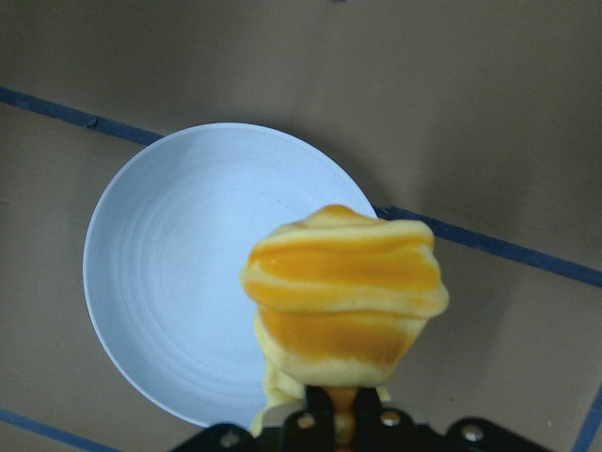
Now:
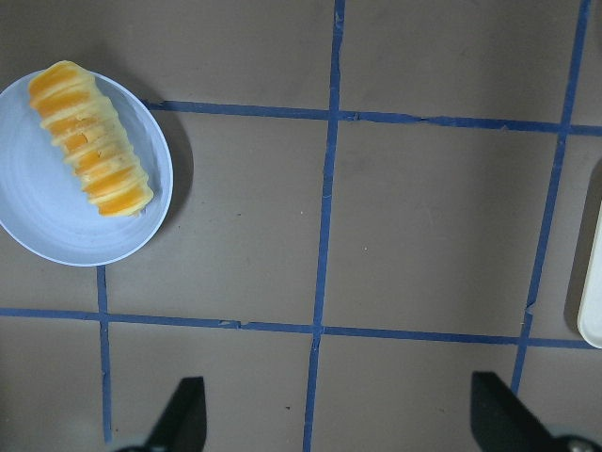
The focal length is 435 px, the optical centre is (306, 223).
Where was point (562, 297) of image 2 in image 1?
out of view
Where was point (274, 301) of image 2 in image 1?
out of view
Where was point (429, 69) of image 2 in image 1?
out of view
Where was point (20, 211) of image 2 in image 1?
[125, 311]
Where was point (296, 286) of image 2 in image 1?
out of view
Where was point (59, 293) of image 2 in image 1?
[141, 431]
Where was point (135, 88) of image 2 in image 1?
[355, 178]
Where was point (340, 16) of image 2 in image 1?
out of view
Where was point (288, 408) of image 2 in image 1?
out of view
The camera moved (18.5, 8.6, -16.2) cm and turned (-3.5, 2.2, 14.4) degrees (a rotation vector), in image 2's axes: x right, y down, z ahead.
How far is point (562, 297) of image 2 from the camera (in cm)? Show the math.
Match in image 1: out of view, so can't triangulate
Estimated depth ~ 48.9 cm
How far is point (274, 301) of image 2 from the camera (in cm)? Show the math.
Match in image 1: out of view, so can't triangulate
Estimated depth ~ 49.4 cm
